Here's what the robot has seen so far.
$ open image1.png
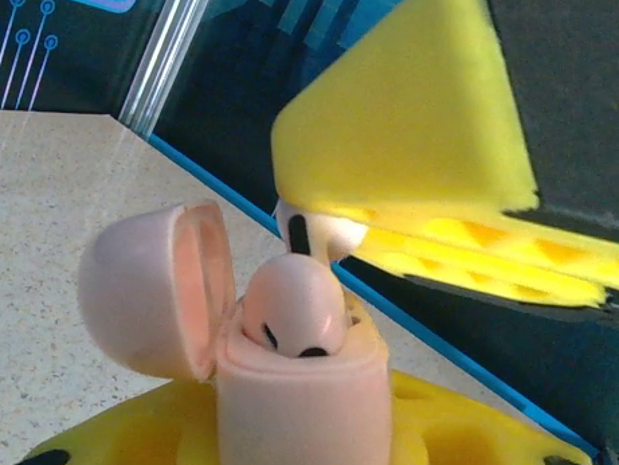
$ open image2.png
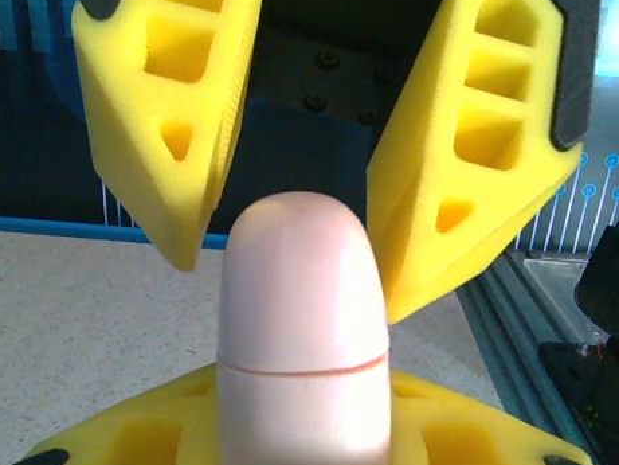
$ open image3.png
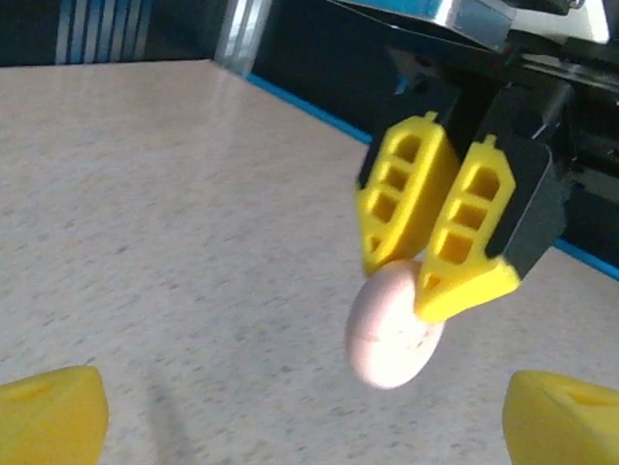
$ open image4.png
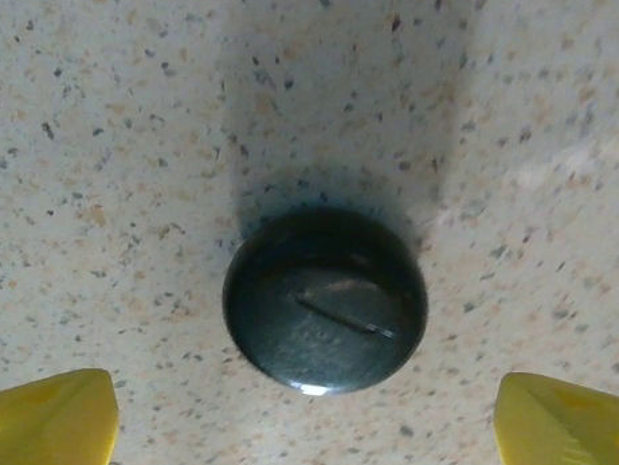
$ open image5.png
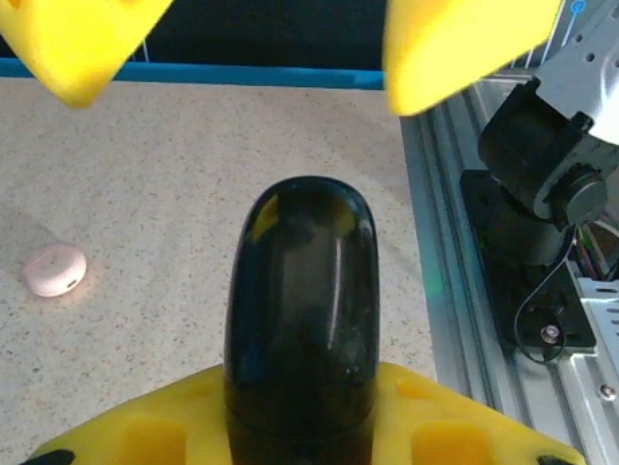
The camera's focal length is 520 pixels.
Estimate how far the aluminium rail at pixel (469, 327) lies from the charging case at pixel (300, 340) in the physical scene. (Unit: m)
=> 0.386
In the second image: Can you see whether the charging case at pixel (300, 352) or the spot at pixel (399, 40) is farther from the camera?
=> spot at pixel (399, 40)
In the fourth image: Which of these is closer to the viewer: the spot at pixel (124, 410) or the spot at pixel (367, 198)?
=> spot at pixel (367, 198)
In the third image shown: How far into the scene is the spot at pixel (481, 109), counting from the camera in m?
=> 0.194
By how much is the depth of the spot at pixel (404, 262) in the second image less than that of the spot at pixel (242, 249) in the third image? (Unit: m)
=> 0.301
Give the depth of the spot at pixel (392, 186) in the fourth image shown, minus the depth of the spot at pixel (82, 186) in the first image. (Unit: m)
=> -0.394
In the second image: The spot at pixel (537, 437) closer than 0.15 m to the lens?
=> Yep.
